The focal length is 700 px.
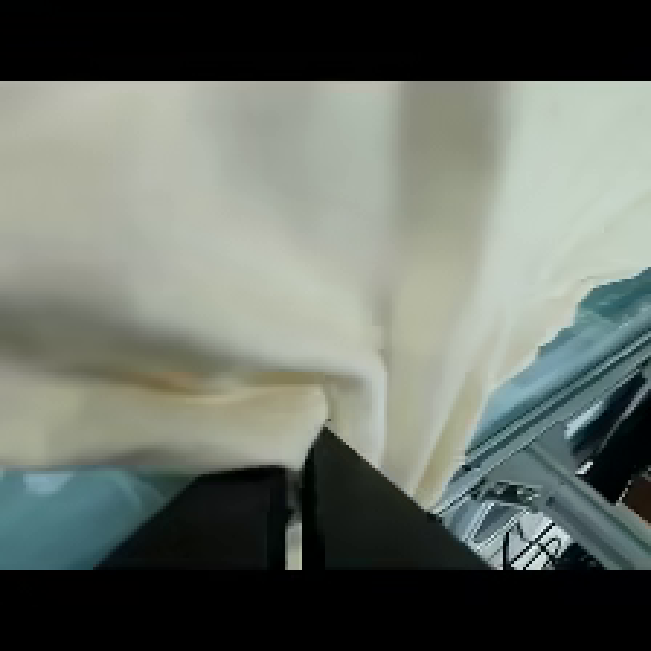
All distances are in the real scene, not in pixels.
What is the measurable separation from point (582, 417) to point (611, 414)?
0.09m

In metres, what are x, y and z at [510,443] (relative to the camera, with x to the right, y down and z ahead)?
(0.115, 0.059, 0.388)

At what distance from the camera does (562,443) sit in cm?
39.9

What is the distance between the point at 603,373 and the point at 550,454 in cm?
9.0

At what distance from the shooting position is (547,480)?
1.238 feet

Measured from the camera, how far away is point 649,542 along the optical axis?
0.35 m

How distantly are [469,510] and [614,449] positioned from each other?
0.28 m

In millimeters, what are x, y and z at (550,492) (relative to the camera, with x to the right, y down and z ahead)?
(133, 84, 375)

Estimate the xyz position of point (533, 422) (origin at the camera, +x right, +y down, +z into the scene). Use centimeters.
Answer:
(13.2, 5.0, 40.2)

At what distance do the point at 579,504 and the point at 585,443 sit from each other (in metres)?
0.22

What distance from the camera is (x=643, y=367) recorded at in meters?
0.49

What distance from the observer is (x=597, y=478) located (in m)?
0.62

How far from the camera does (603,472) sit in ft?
2.03

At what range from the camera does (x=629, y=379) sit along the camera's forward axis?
0.49m

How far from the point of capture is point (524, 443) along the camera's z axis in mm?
390

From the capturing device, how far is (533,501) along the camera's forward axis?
37.5 centimetres
